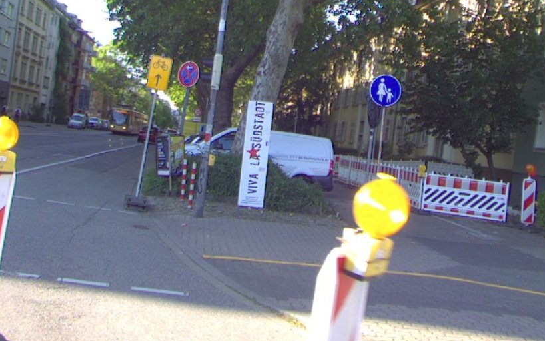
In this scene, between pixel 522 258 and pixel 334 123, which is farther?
pixel 334 123

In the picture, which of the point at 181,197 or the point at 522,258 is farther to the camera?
the point at 181,197

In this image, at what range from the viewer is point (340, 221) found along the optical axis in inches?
590

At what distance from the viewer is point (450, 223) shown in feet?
54.1

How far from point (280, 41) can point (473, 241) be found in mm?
6779

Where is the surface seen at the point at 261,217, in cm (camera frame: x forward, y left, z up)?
(1392, 25, -93)

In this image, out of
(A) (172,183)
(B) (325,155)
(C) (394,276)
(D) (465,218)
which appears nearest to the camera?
(C) (394,276)

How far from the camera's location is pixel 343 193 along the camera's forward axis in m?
23.3

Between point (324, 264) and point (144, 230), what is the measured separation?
10.3ft

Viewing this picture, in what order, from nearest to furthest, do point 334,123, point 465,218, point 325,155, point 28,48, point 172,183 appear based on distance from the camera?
1. point 172,183
2. point 465,218
3. point 325,155
4. point 334,123
5. point 28,48

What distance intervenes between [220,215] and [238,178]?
2288mm

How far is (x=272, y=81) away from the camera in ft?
55.2

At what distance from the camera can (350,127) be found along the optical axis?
55.2 m

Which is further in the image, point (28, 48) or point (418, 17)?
point (28, 48)

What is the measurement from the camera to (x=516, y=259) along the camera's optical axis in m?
11.6

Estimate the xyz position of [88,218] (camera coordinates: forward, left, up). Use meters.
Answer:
(10.78, 3.04, -0.76)

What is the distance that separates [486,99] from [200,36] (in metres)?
22.1

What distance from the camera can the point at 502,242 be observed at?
1392 centimetres

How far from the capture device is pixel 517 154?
25.1 meters

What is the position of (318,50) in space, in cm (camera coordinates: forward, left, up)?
(3977, -273, 703)

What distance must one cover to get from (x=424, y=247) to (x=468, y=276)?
2493mm

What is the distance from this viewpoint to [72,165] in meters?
21.5

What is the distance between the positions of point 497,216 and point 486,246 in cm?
444
